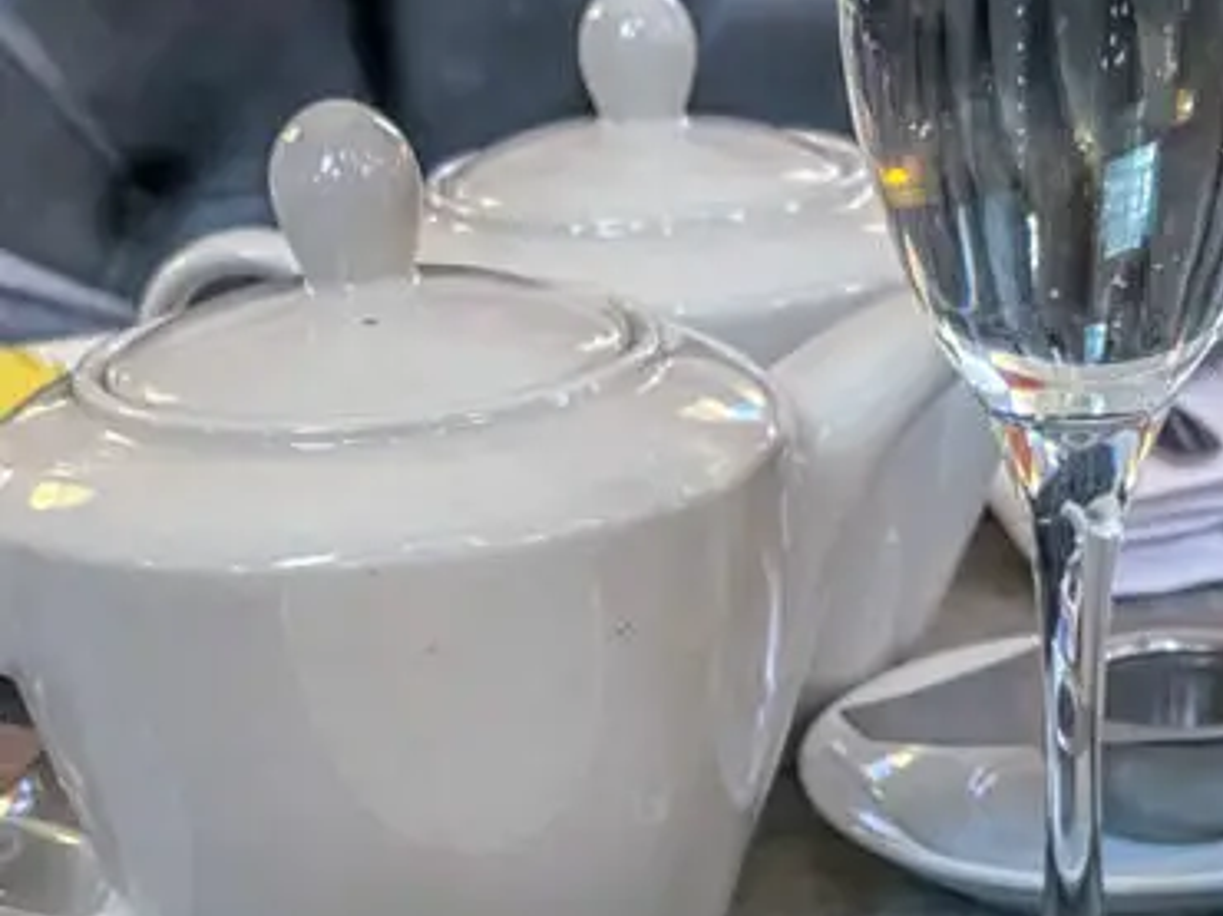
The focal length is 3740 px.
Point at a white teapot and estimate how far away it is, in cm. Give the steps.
Position in the image: (699, 272)
Edges: (517, 137), (976, 507)
Apparent size = √((976 − 517)² + (507 − 137)²) = 590 px
Physical size ≈ 9.6 cm
Depth = focal length × physical size / apparent size = 3740 × 9.6 / 590 = 60.9 cm
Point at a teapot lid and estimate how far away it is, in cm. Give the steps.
Position in the image: (361, 315)
Edges: (84, 362), (639, 315)
Apparent size = √((639 − 84)² + (362 − 315)²) = 557 px
Physical size ≈ 7.3 cm
Depth = focal length × physical size / apparent size = 3740 × 7.3 / 557 = 49.0 cm
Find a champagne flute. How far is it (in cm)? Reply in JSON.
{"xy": [1072, 34], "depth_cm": 46.5}
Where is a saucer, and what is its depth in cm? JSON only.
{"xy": [1138, 877], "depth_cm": 55.4}
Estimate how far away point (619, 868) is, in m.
0.501
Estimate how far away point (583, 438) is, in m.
0.478
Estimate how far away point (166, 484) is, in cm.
46.5
